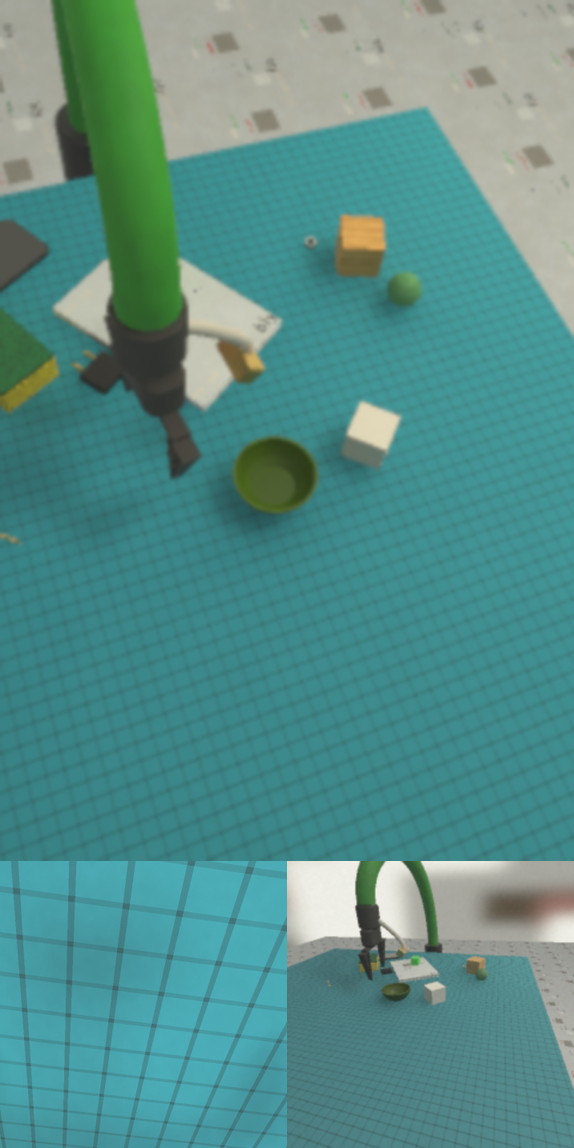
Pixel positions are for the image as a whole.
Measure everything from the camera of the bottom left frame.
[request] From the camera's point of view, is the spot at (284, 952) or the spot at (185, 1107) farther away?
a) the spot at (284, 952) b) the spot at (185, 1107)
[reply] b
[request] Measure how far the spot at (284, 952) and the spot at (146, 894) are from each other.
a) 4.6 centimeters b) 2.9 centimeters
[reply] a
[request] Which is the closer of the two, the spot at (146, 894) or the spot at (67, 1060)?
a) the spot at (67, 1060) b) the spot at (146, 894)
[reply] b
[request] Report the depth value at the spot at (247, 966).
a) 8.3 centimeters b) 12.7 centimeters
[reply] b
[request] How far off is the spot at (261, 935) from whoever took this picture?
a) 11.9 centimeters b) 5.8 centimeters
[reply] a
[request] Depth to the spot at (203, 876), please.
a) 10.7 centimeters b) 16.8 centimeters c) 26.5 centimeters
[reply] a
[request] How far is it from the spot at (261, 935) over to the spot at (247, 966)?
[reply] 1.2 centimeters
